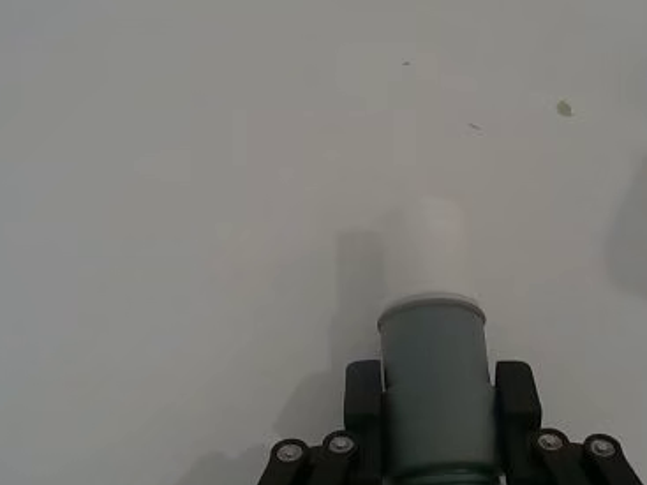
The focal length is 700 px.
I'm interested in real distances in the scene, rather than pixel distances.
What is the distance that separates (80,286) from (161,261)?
0.073 feet

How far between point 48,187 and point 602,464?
17.0 centimetres

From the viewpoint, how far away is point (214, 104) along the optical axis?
230 millimetres

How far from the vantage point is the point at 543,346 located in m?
0.175

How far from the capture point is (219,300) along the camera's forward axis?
0.650 ft

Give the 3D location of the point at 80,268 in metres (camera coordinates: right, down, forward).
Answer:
(-0.066, 0.008, 0.202)

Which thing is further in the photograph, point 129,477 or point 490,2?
point 490,2

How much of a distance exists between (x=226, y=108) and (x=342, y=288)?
0.071 m

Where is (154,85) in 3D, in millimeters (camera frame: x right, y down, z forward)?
(-53, -49, 234)

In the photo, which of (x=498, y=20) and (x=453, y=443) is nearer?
(x=453, y=443)

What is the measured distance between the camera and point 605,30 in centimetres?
23.1

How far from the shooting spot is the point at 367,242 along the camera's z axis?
209 mm

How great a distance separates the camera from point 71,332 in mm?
192

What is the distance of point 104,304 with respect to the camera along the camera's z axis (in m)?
0.196

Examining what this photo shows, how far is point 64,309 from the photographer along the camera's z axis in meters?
0.196

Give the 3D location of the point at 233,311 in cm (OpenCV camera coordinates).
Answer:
(-2.4, 1.9, 19.7)

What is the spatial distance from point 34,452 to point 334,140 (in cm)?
12.2

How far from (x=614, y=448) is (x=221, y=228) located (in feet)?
0.410

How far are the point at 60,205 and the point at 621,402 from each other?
0.543ft

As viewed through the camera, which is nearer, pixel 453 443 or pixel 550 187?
pixel 453 443

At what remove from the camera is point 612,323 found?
7.02 inches
